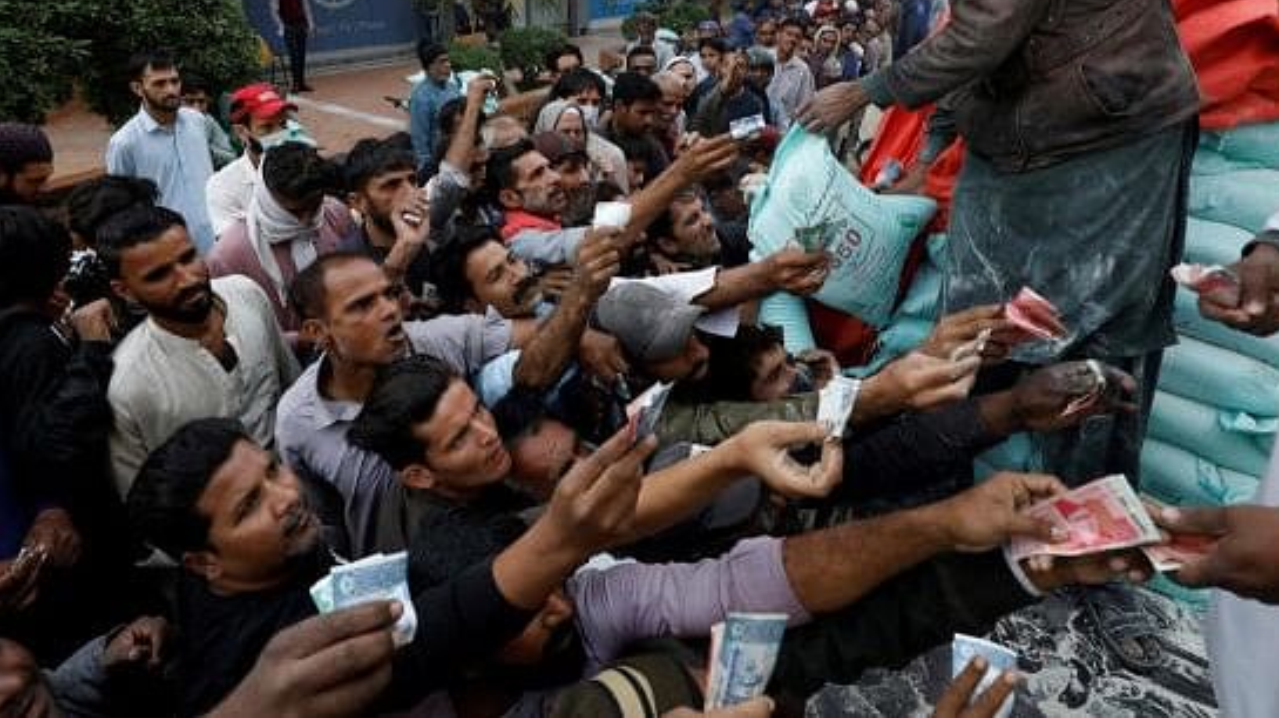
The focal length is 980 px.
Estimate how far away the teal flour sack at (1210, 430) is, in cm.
301.6
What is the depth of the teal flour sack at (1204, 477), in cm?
306.4
